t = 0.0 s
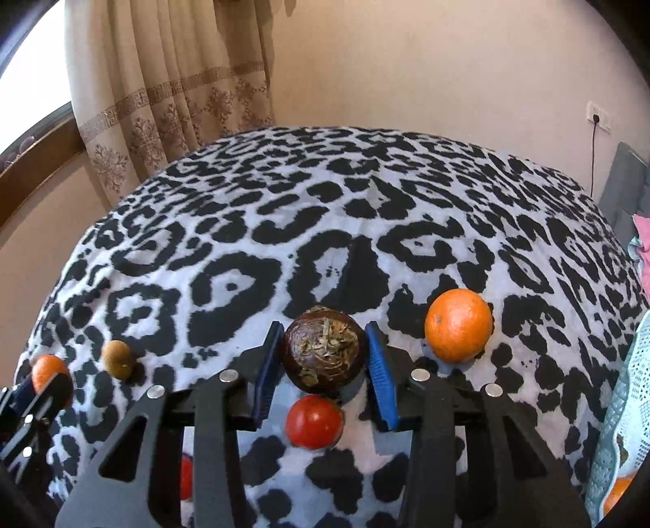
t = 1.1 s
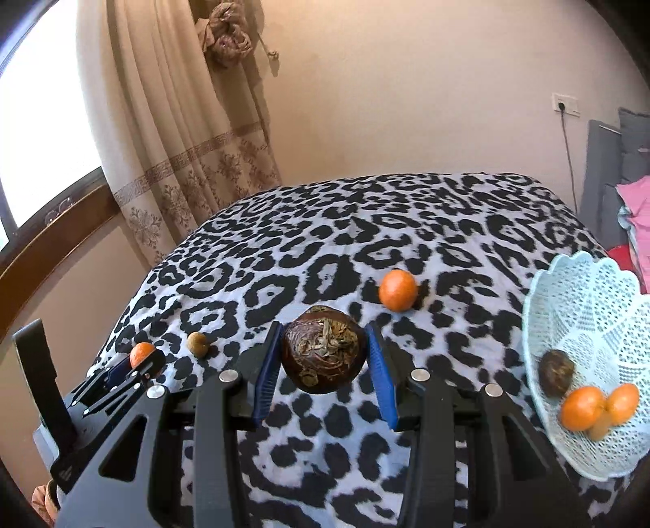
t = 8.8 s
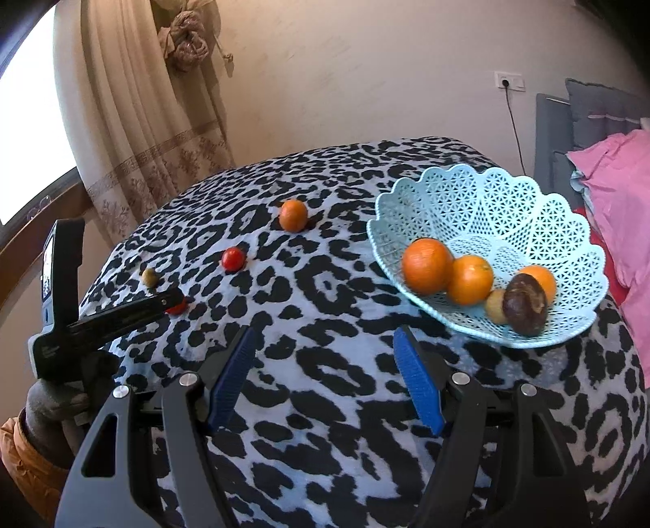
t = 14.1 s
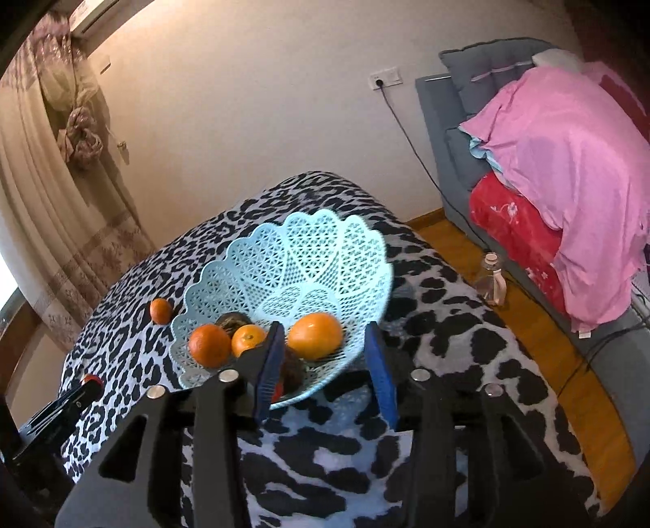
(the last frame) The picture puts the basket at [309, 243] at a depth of 28.2 cm.
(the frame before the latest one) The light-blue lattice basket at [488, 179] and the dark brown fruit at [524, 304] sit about 17.2 cm from each other.
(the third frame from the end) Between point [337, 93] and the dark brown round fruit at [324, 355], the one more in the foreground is the dark brown round fruit at [324, 355].
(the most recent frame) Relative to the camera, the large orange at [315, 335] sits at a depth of 18.1 cm.
